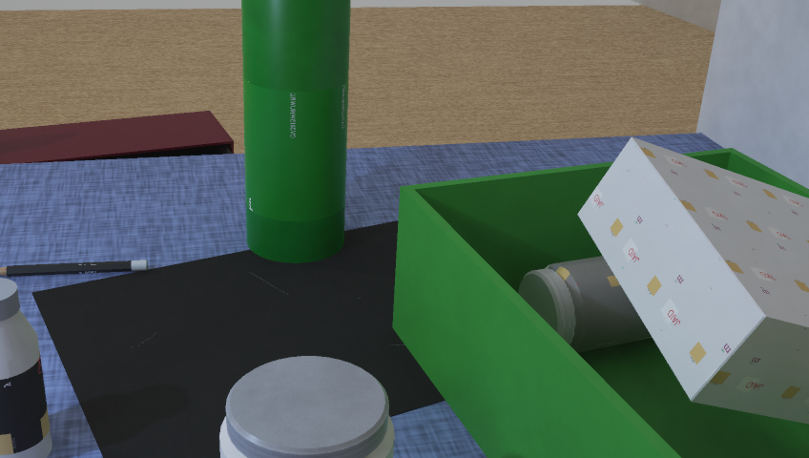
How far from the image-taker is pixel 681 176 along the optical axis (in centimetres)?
59.0

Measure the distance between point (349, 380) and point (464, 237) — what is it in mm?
251

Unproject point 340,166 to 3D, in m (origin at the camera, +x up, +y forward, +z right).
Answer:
(0.053, 0.831, -0.055)

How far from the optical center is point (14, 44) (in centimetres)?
435.9

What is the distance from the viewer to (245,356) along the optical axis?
0.71m

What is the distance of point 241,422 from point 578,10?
5.34 metres

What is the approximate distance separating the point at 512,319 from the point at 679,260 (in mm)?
100

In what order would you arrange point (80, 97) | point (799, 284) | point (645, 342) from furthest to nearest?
point (80, 97) → point (645, 342) → point (799, 284)

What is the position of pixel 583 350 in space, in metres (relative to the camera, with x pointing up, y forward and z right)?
(-0.089, 0.715, 0.131)

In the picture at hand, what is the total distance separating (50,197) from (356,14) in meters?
4.38

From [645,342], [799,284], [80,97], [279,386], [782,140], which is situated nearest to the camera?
[279,386]

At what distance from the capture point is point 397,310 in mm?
742

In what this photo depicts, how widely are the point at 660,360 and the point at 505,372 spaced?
0.649ft

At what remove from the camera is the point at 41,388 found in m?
0.58

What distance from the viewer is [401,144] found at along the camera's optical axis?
3485 mm

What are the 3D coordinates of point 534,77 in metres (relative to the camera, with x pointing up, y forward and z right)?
(0.670, 4.310, 0.577)

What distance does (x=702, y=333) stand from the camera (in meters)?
0.52

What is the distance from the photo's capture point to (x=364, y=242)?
88.6 centimetres

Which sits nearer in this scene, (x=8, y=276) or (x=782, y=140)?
(x=8, y=276)

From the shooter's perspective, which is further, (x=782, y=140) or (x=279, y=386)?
(x=782, y=140)

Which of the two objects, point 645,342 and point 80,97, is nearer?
point 645,342

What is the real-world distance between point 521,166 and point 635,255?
50.6cm

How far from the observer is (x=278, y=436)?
46.4cm
